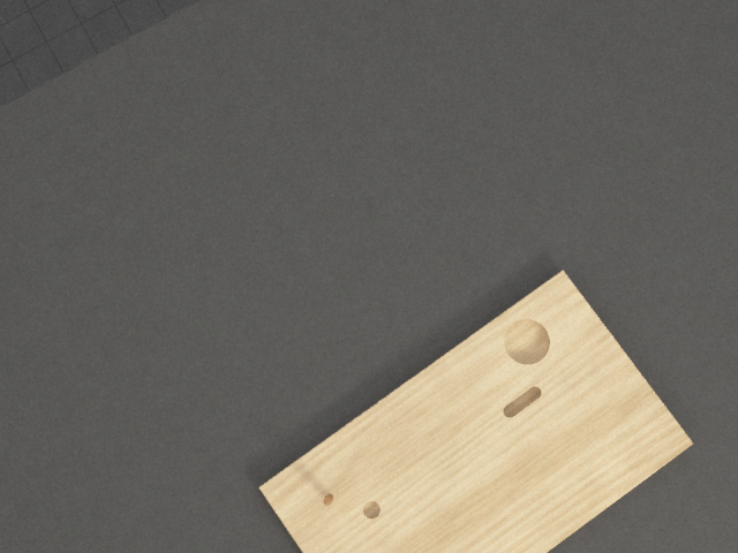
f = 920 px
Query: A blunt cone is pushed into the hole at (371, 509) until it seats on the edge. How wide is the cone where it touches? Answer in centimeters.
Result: 0.9 cm
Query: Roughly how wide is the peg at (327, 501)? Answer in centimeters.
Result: 0.4 cm
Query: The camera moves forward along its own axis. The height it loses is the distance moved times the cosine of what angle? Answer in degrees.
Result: 9°
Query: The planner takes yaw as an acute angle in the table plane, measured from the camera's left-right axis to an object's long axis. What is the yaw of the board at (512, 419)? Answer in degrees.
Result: 35°
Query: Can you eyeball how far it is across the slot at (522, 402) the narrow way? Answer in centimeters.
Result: 0.7 cm
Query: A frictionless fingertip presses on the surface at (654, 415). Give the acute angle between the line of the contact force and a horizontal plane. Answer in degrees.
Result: 90°
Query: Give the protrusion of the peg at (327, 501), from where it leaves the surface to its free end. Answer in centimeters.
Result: 2.0 cm
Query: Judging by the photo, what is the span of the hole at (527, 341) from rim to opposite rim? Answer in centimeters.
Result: 2.5 cm
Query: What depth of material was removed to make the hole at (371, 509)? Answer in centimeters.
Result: 0.4 cm
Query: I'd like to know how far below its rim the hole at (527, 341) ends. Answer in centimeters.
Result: 0.6 cm
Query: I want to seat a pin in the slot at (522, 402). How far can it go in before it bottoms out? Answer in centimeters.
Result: 0.7 cm
